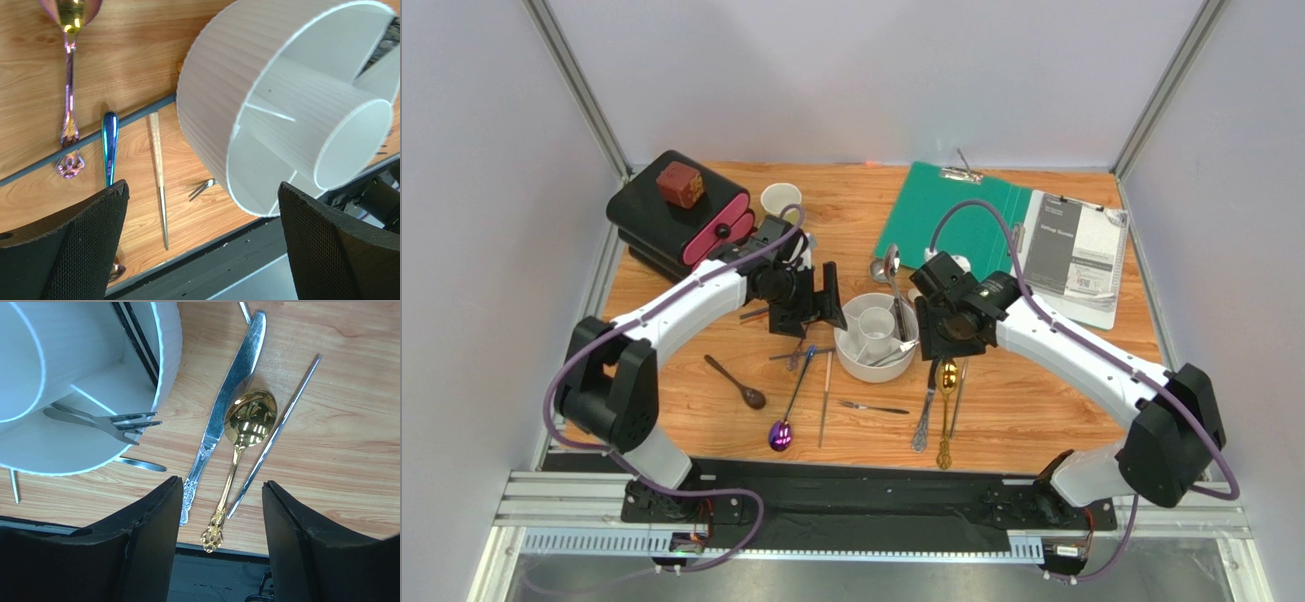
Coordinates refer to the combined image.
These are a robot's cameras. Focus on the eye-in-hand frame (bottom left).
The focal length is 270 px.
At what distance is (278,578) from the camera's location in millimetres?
99

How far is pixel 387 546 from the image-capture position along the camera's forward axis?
37mm

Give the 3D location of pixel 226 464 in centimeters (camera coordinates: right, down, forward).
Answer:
(2.7, 1.3, 26.5)

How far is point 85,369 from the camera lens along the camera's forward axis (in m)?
0.15

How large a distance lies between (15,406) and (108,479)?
0.533 feet

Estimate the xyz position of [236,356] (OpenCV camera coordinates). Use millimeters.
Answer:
(30, -77, 215)

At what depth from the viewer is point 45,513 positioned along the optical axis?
0.32 meters

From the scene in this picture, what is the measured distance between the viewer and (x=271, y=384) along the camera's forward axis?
0.736ft

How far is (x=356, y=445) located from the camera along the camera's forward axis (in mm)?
242

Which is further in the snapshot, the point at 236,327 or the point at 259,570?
the point at 259,570

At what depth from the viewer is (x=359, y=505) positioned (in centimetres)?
27.3

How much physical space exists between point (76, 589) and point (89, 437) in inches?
5.68

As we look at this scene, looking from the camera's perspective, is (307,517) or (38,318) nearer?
(307,517)

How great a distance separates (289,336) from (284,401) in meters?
0.05

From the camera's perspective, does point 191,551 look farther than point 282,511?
Yes

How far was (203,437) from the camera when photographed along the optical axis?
0.25 meters

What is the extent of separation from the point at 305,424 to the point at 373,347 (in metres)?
0.08
